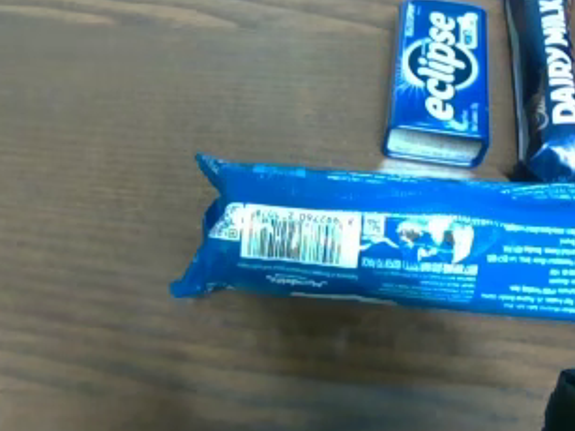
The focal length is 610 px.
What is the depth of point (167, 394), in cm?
19.9
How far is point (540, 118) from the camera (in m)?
0.23
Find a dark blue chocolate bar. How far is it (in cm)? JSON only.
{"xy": [559, 154], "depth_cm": 22.2}
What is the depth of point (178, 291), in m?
0.20
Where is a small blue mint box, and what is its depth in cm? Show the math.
Location: (437, 126)
Edge pixels: (394, 76), (487, 87)
Size in pixels = √((487 - 394)² + (87 - 76)²) = 94 px
Actual size ≈ 3.7 cm
Distance from the camera = focal length × actual size / size in pixels = 610 × 3.7 / 94 = 24.0 cm
